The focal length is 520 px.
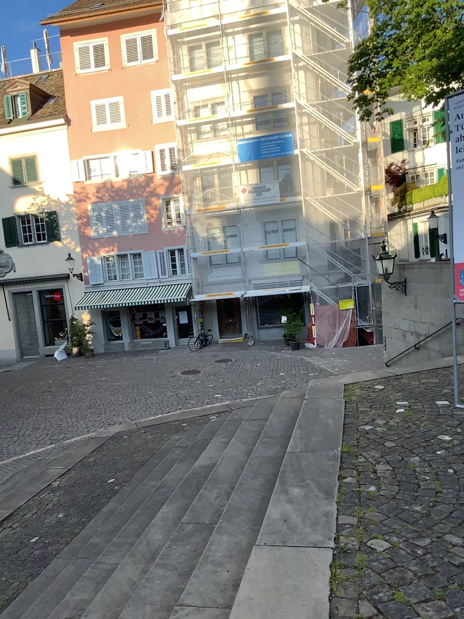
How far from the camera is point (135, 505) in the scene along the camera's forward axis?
14.8 feet

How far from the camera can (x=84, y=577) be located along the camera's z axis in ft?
11.2

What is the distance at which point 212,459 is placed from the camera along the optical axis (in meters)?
4.59

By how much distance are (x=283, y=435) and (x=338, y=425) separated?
1.56 ft

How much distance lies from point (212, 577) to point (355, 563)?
0.67 m

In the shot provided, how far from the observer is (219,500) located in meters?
3.44

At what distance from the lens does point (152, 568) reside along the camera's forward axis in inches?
116

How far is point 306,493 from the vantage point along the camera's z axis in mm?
2922

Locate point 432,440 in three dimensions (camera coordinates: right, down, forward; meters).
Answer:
(1.42, 0.96, 3.62)

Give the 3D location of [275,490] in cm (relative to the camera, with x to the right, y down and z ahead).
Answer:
(26, 109, 300)

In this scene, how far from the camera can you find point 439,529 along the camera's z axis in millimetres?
2447

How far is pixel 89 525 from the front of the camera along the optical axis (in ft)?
15.5

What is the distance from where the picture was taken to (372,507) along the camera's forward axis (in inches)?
107

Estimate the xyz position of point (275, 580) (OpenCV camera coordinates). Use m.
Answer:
(0.18, 1.13, 2.10)
